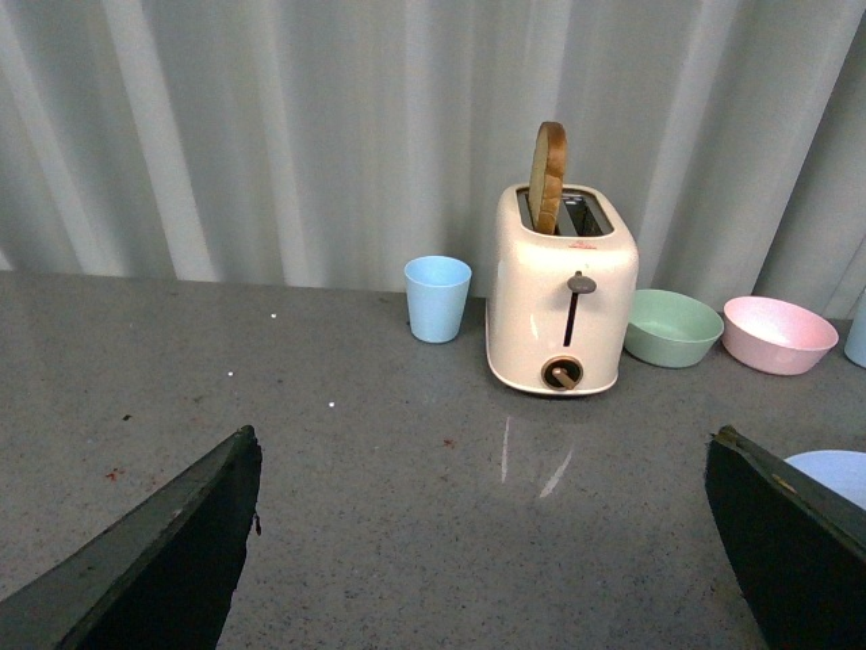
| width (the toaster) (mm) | 129 |
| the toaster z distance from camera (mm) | 480 |
